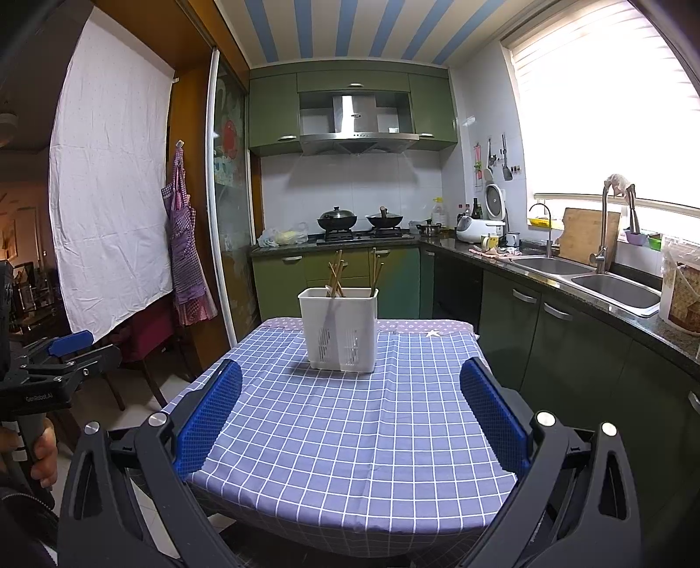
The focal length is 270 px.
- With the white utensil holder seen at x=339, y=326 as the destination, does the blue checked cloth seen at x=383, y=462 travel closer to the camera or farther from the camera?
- farther
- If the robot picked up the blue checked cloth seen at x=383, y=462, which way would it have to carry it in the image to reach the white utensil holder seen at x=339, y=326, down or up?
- up
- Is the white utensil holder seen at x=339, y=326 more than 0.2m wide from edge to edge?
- no
